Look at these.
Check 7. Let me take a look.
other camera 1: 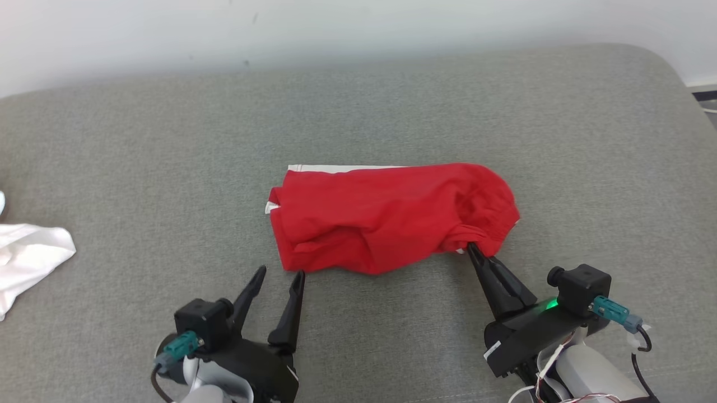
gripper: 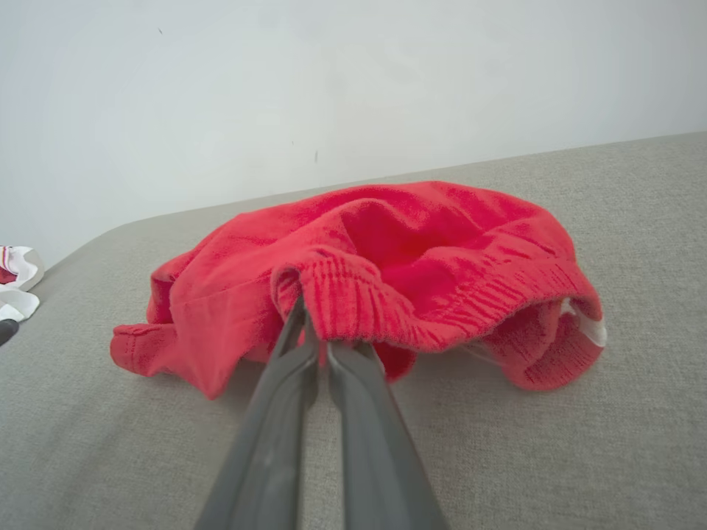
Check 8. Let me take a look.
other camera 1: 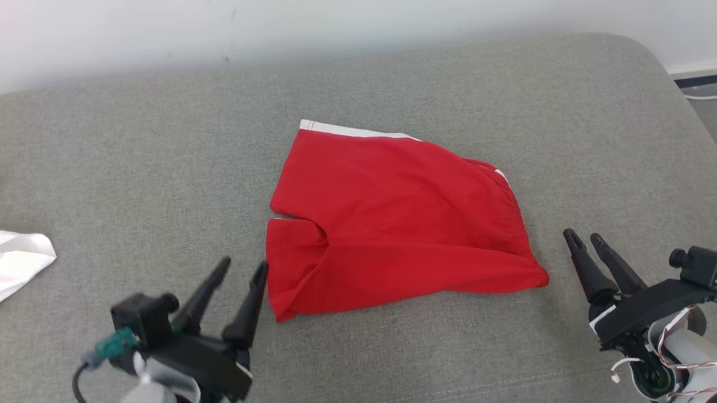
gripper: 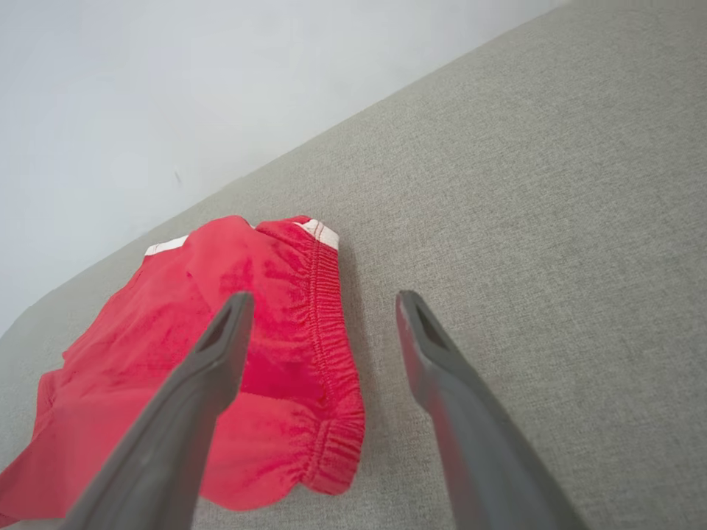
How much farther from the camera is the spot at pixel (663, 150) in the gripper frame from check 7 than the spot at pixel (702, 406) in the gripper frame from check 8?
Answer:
20.0 cm
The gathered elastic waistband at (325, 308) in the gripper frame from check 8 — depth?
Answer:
around 19.4 cm
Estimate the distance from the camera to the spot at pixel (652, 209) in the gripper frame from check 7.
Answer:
around 24.4 cm
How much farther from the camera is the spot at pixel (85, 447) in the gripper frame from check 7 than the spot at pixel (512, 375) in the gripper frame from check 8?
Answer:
7.6 cm
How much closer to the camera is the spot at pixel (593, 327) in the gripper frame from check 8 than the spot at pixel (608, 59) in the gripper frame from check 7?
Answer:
27.4 cm
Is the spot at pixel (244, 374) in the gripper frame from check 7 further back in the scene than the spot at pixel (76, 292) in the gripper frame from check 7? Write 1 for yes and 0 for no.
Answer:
0
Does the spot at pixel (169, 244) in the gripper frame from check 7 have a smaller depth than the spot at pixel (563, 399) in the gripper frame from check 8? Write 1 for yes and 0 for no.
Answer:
0
